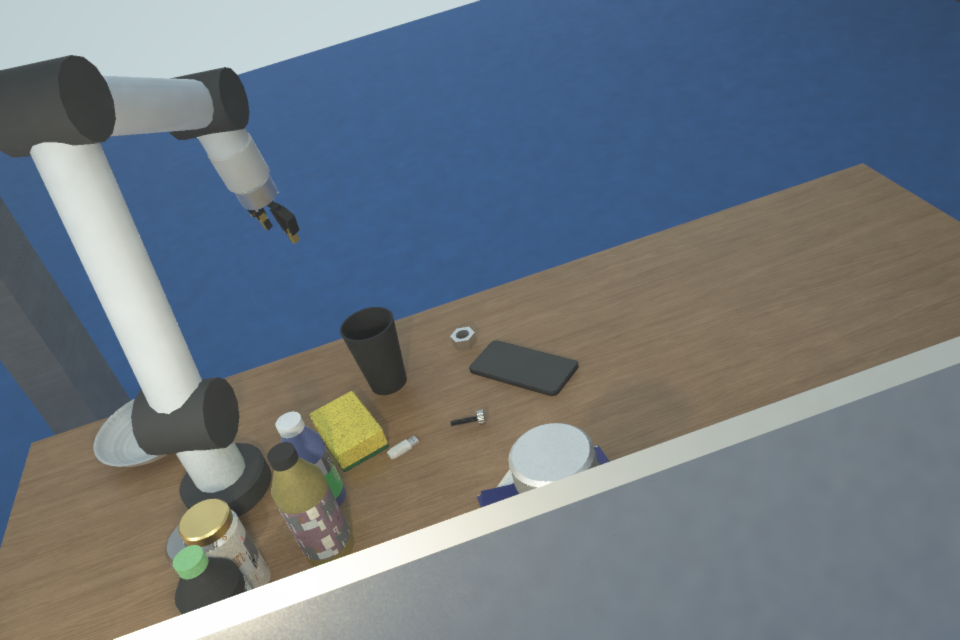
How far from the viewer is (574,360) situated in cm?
111.4

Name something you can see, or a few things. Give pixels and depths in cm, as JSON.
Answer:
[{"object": "can", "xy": [550, 455], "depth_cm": 79.6}, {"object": "bolt", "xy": [470, 419], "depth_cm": 106.1}]

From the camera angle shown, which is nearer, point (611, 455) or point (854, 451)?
point (854, 451)

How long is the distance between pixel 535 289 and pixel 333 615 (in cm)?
84.9

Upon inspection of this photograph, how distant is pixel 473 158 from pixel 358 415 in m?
2.48

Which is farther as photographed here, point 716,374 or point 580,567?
point 716,374

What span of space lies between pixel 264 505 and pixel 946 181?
7.834 ft

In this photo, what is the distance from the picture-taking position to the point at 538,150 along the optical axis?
10.996ft

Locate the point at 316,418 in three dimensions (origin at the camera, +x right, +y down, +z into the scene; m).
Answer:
(-0.218, 0.132, 1.095)

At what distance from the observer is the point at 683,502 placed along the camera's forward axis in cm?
50.4

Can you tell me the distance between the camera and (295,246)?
3155mm

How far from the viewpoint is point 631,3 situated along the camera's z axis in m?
4.55

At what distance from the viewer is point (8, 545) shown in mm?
1082

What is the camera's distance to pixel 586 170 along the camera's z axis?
312.5 centimetres

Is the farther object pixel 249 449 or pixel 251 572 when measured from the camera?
pixel 249 449

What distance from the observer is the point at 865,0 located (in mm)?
3848

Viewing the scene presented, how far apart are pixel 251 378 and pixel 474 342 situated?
35.2 centimetres

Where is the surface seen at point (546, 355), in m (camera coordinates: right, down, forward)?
(0.092, 0.049, 1.135)
